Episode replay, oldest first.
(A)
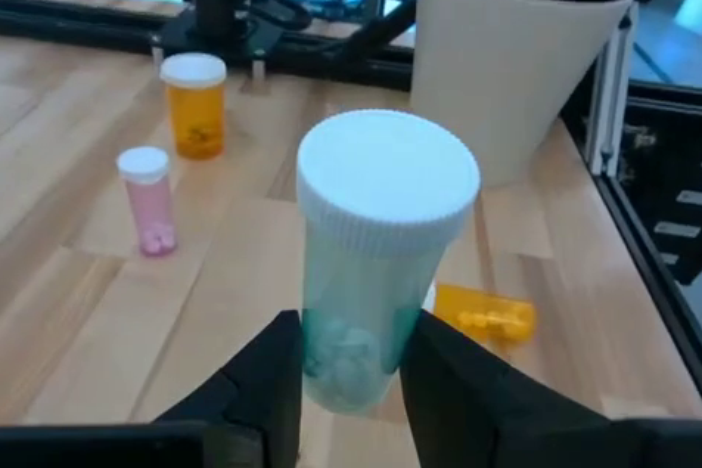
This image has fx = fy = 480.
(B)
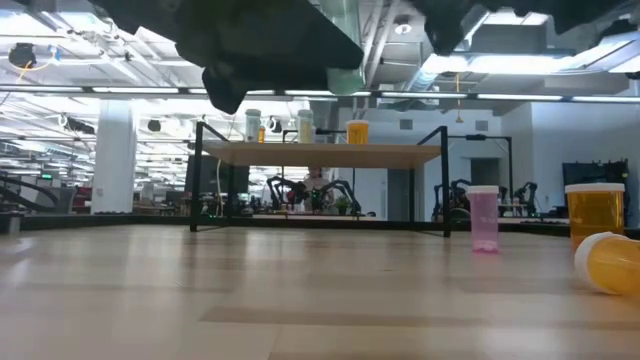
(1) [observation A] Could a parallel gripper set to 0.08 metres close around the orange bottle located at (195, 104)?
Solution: Yes
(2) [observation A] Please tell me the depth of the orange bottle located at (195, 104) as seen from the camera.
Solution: About 0.340 metres
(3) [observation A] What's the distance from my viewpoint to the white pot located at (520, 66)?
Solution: About 0.296 metres
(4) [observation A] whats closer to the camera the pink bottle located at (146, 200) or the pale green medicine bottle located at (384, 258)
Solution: The pale green medicine bottle
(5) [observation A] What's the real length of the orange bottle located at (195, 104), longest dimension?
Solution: About 0.077 metres
